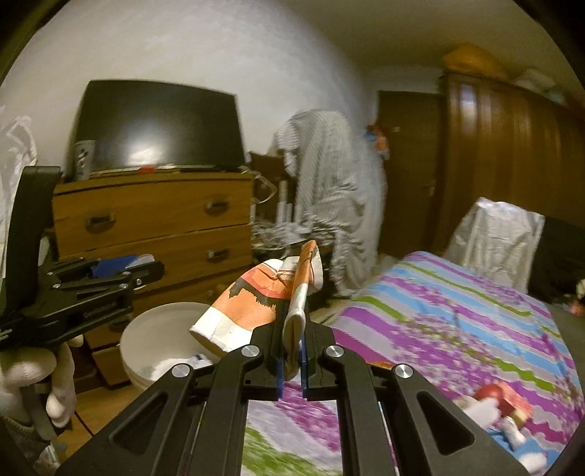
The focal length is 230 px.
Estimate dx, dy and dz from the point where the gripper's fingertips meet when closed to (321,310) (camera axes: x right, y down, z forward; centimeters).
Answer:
(18.6, 35.1, 130.4)

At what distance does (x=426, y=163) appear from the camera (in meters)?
2.100

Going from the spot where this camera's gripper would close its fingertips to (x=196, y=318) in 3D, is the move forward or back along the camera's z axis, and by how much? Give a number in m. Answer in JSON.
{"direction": "forward", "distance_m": 0.355}

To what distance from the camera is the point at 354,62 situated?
1809 mm

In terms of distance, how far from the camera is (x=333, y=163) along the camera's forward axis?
137.0cm

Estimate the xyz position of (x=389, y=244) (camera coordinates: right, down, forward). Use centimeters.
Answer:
(117.6, -8.0, 258.1)

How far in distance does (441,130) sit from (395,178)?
85.3cm

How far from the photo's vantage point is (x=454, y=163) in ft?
4.984

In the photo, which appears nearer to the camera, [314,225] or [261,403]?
[261,403]

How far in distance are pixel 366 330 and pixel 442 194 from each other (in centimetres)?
181.5

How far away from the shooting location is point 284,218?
146.7cm

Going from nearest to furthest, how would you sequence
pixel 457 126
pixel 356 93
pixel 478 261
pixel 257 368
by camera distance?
pixel 257 368, pixel 478 261, pixel 457 126, pixel 356 93

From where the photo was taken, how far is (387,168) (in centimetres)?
241.8

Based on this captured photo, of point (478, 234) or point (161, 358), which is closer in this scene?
point (161, 358)

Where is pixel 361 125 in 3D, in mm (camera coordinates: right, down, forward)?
(793, -1453, 2235)

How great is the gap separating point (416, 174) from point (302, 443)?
8.810 ft

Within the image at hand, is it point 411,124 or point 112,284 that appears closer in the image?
point 112,284

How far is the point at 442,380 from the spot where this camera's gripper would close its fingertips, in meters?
0.440

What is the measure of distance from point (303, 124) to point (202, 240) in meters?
1.107

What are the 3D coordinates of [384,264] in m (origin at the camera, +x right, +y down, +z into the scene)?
(1.003, 0.152, 2.320)

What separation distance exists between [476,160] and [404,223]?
119.0 centimetres

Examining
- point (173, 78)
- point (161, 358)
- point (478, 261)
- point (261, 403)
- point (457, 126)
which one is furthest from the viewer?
point (457, 126)

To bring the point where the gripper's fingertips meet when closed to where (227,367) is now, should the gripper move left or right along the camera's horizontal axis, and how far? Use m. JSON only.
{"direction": "left", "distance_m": 0.023}

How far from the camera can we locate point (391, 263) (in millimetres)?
2370

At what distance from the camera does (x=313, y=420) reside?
265mm

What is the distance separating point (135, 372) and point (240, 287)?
1.011 ft

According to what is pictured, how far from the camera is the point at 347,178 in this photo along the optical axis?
4.729ft
